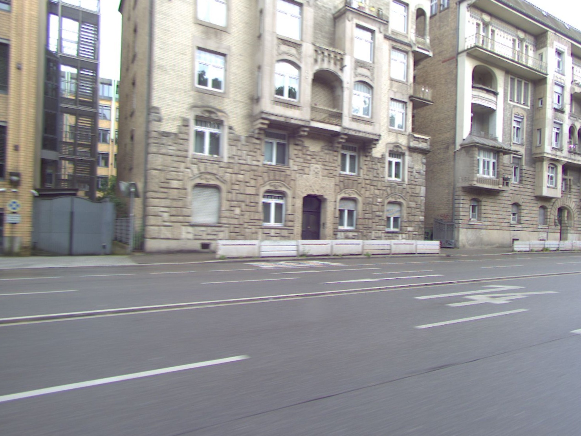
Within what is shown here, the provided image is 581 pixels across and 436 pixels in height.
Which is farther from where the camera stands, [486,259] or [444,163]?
[444,163]

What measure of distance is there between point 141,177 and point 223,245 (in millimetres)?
6242

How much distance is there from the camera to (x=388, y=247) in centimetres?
2269

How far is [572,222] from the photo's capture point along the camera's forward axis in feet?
128

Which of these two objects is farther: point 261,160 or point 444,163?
point 444,163

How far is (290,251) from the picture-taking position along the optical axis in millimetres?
19250

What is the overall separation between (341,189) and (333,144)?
2.68 meters

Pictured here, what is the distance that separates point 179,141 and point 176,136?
0.27m

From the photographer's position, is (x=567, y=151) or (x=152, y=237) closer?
(x=152, y=237)

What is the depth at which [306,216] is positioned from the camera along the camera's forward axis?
23873mm

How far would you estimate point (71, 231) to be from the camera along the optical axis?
23.0 metres

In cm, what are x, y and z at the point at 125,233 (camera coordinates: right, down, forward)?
(-844, 76, 1958)

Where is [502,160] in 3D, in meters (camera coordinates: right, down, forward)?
(17.84, -4.66, 33.09)

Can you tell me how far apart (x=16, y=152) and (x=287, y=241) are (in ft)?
48.0

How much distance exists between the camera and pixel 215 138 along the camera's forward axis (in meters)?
20.5

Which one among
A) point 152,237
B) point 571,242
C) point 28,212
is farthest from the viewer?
point 571,242

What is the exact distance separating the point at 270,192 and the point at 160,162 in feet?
21.3

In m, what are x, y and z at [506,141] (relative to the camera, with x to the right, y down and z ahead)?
(18.32, -6.21, 33.46)

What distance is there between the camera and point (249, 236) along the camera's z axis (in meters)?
21.1

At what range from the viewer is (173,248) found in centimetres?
1892

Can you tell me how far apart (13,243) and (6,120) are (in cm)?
597

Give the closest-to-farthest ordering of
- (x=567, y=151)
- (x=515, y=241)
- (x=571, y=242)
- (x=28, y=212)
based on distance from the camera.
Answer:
1. (x=28, y=212)
2. (x=515, y=241)
3. (x=571, y=242)
4. (x=567, y=151)

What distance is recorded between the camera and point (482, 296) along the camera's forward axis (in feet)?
27.1
